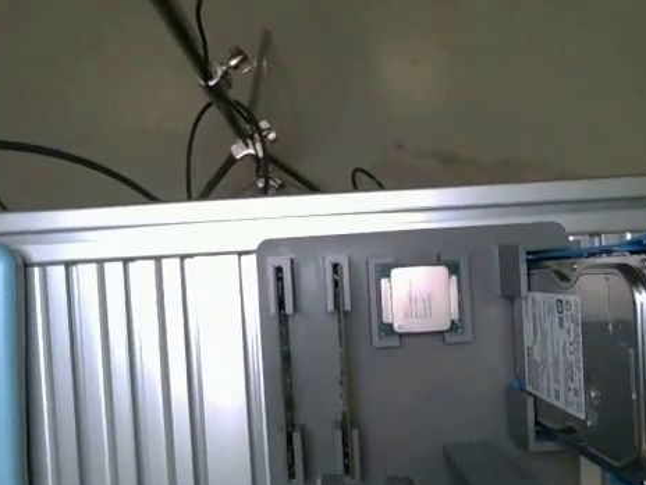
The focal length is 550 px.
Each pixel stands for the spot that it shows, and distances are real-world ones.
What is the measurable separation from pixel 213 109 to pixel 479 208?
0.956 metres

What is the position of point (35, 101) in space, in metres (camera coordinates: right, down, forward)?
(-0.639, -0.313, 1.231)

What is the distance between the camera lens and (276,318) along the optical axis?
33.7 cm

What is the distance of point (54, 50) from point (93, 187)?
32.2 centimetres

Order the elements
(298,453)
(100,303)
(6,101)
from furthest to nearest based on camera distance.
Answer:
1. (6,101)
2. (100,303)
3. (298,453)

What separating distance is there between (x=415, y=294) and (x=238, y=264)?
120 mm

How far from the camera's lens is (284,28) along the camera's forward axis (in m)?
1.257

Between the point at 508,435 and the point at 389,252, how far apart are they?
0.477 feet

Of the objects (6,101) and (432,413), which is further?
(6,101)

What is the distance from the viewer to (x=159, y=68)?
4.065ft

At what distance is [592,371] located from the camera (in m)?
0.255

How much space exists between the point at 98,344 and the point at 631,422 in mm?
316

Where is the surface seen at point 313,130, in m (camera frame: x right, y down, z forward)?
(-0.020, -0.247, 1.238)

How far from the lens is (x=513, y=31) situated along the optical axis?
1271mm

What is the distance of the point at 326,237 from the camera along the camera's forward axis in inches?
14.38

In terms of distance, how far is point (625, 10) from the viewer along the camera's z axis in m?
1.281

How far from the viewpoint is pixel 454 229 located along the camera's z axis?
0.366 meters

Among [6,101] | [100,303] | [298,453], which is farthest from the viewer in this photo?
[6,101]

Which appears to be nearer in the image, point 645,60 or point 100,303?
point 100,303

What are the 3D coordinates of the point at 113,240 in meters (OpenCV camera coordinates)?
(-0.142, -0.001, 0.371)

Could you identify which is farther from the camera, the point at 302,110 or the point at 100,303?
the point at 302,110

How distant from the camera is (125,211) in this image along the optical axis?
1.226 ft

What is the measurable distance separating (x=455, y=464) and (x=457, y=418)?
1.58 inches
